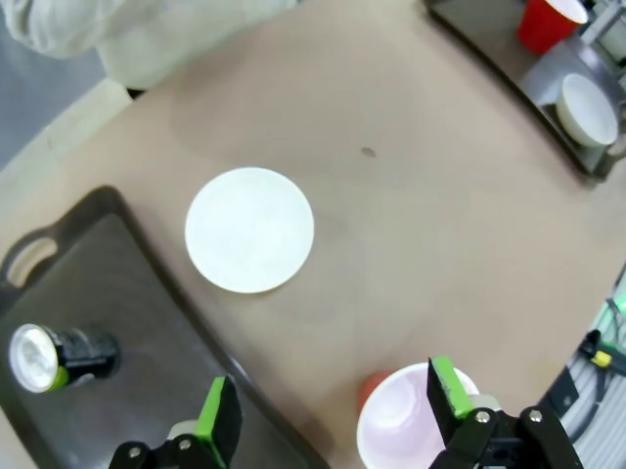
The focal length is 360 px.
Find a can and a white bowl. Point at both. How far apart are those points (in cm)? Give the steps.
Can: at (49, 357), depth ≈ 19.7 cm
White bowl: at (249, 230), depth ≈ 30.3 cm
Difference across the image ≈ 16.5 cm
Depth difference = 30.3 - 19.7 = 10.6 cm
Total distance = sqrt(difference across the image^2 + depth difference^2) = sqrt(16.5^2 + 10.6^2) = 19.6 cm
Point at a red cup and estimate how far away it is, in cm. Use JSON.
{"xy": [416, 425], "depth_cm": 29.7}
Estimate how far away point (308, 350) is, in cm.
32.6
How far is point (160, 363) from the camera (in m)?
0.309
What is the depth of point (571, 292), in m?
0.359
